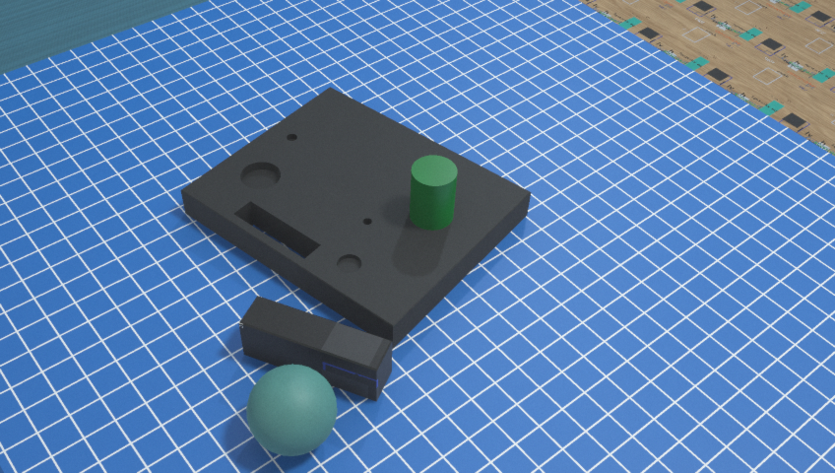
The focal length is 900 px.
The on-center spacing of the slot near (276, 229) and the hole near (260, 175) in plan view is 4.7 cm.
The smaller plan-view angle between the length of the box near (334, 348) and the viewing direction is 71 degrees.
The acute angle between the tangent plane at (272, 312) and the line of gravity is 90 degrees.
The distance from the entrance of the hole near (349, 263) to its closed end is 0.3 cm.
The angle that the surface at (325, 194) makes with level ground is 0 degrees.
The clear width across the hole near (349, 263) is 1.4 cm.
